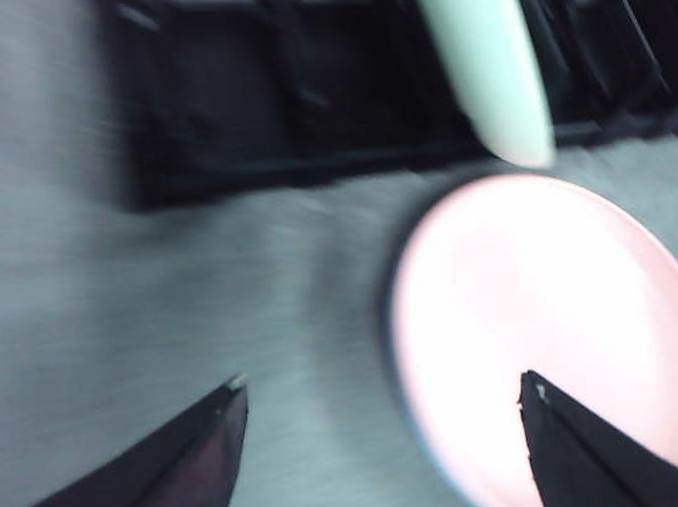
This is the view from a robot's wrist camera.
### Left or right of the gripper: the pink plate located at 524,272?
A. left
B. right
B

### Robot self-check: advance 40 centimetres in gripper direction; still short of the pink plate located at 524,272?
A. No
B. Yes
A

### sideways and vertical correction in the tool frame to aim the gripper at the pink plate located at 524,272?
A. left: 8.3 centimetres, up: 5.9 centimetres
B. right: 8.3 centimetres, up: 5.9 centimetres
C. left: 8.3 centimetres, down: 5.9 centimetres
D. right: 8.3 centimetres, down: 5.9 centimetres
D

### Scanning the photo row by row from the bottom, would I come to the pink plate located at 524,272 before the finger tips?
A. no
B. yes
A

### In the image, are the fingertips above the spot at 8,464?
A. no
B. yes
B

